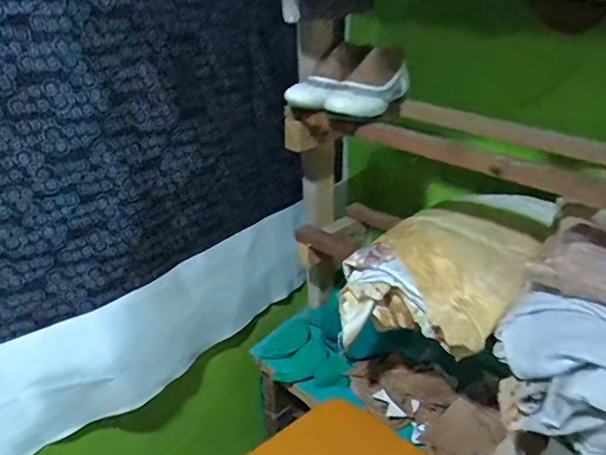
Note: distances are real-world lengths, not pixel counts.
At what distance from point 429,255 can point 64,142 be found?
1.773 ft

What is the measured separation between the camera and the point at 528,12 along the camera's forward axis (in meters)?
0.682

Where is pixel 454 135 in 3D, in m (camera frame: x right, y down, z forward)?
(0.260, -0.158, 0.827)

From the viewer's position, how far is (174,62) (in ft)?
2.472

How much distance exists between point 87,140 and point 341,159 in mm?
622

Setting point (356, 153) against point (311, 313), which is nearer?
point (311, 313)

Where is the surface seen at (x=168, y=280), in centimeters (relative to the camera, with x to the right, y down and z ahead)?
(-27.4, 10.9, 98.5)

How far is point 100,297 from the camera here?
2.519 ft

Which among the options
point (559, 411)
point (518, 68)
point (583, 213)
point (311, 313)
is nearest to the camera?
point (559, 411)

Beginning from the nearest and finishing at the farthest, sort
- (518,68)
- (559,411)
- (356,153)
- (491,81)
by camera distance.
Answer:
(559,411) < (518,68) < (491,81) < (356,153)

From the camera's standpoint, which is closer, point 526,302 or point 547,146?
point 526,302

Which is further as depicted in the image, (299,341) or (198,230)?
(299,341)

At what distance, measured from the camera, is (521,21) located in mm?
717

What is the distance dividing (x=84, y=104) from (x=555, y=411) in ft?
2.356

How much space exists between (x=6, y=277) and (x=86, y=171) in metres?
0.182

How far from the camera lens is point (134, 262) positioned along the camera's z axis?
0.791 metres

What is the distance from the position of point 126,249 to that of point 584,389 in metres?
0.660

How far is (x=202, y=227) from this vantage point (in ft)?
2.954

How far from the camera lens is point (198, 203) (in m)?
0.871

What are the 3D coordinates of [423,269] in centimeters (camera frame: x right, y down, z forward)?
(17.8, 6.1, 71.4)

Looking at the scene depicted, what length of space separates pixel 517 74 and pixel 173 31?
2.026 feet

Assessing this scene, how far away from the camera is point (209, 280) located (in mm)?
1045

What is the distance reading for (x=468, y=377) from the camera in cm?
90.9
